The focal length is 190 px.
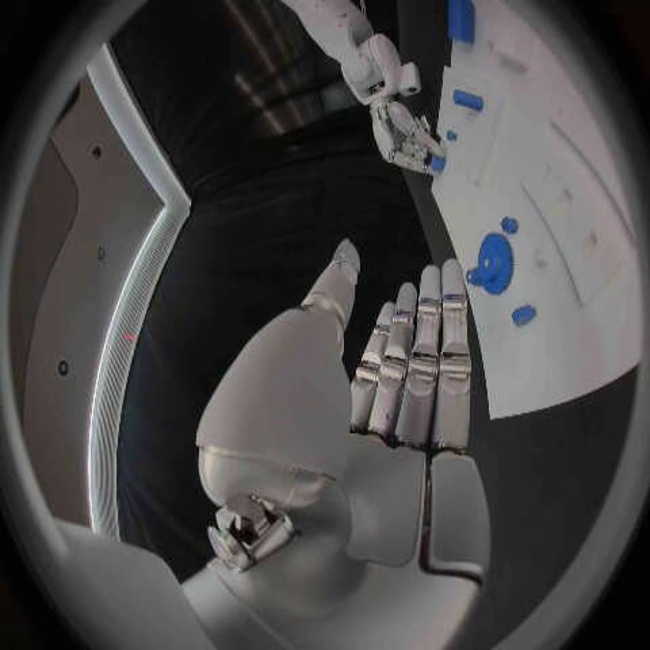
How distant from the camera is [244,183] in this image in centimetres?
146.5

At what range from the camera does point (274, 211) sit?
1.180 m

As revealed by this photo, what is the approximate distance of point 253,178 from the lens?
4.804 feet

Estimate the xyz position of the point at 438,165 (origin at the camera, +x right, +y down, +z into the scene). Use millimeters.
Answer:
(193, -225, 246)

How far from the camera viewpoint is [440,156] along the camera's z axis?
0.774ft

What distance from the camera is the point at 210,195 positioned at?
151.6 centimetres

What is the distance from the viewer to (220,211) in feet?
4.401

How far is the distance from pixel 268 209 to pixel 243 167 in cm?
60.2

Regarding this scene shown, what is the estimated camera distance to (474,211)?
186 mm

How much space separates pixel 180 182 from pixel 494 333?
7.785ft

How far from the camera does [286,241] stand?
1.032m

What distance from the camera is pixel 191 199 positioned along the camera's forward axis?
1492 mm

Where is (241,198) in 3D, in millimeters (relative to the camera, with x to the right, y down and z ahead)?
(-744, -879, 1358)

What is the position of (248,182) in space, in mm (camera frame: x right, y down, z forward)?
(-751, -1084, 1459)
